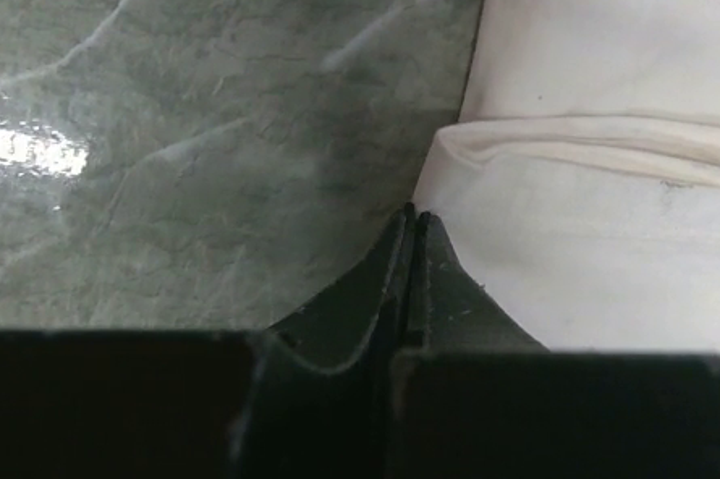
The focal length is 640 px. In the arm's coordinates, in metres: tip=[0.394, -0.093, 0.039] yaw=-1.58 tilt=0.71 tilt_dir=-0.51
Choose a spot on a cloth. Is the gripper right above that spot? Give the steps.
Cloth: pixel (703, 154)
Where the gripper would land: (386, 191)
Offset right in the picture ~ 0.095 m
Offset up in the picture ~ 0.006 m
Picture right, in the arm's axes = (cos(yaw), sin(yaw)) = (cos(-1.58), sin(-1.58)) = (-0.009, -1.000)
Picture up, in the arm's axes = (-sin(yaw), cos(yaw)) = (1.000, -0.009)
Move = offset right * picture right + offset up * picture up = 0.095 * (-0.009, -1.000) + 0.006 * (1.000, -0.009) = (0.005, -0.095) m
New position = tip + move = (0.394, -0.093) + (0.005, -0.095) = (0.399, -0.188) m
Distance to move = sqrt(0.005**2 + (-0.095)**2) = 0.095 m
Lined up (within 0.02 m)? 0.095 >= 0.02, so no
